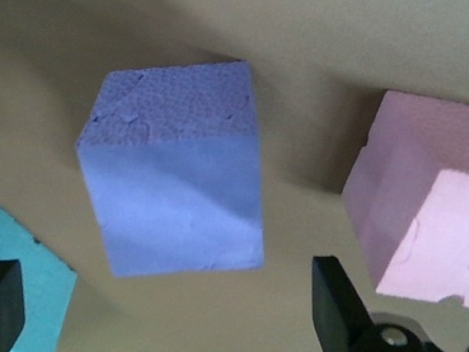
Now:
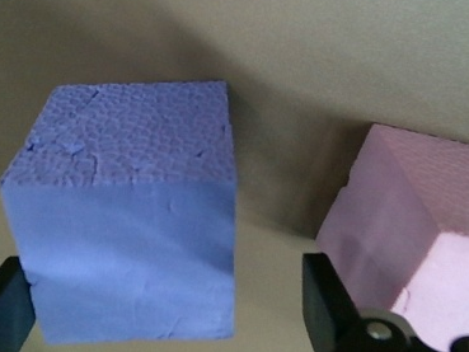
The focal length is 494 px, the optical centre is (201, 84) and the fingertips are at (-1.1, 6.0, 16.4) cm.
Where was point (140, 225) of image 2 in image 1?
[185, 174]
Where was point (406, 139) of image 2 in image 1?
[415, 101]
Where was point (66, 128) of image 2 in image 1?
[121, 104]
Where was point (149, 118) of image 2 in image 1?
[187, 93]
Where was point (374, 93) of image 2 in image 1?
[386, 64]
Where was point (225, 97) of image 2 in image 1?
[248, 73]
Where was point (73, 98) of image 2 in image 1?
[123, 81]
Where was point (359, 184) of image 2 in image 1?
[375, 141]
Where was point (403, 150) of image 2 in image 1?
[412, 110]
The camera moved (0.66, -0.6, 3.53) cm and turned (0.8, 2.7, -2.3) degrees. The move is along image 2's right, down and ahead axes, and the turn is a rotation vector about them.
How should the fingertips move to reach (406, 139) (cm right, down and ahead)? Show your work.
Same point in image 1: (415, 101)
Lens distortion: small
Without the rotation = (415, 101) rotated by (-0.8, -2.7, 2.3) degrees = (387, 115)
Disparity in y = 115 - 139 = -24 px
Pixels from centre = 115 - 84 = 31 px
Depth = (focal length × move down - pixels from centre × move ahead) / disparity = (494 × (-0.6) - 31 × 3.53) / (-24) = (-296.4 - 109.43) / (-24) = -405.83 / (-24) = 16.9 cm
Right of the camera = (x - centre x) × depth / focal length = (406 - 201) × 16.9 / 494 = 7.0 cm
Down from the camera = (y - centre y) × depth / focal length = (139 - 84) × 16.9 / 494 = 1.9 cm
From the fingertips = (right, down, depth) - fingertips = (7.0, 1.9, 16.9) - (-1.1, 6.0, 16.4) = (8.1, -4.1, 0.5) cm
Between the fingers? no
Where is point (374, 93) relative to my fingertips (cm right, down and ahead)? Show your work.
Same point in image 1: (386, 64)
Lens distortion: small
Without the rotation = (386, 64) rotated by (-0.8, -2.7, 2.3) degrees = (360, 78)
Disparity in y = 78 - 93 = -15 px
Pixels from centre = 78 - 84 = -6 px
Depth = (focal length × move down - pixels from centre × move ahead) / disparity = (494 × (-0.6) - (-6) × 3.53) / (-15) = (-296.4 - (-21.18)) / (-15) = -275.22 / (-15) = 18.3 cm
Right of the camera = (x - centre x) × depth / focal length = (374 - 201) × 18.3 / 494 = 6.4 cm
Down from the camera = (y - centre y) × depth / focal length = (93 - 84) × 18.3 / 494 = 0.3 cm
From the fingertips = (right, down, depth) - fingertips = (6.4, 0.3, 18.3) - (-1.1, 6.0, 16.4) = (7.5, -5.7, 1.9) cm
Between the fingers? no
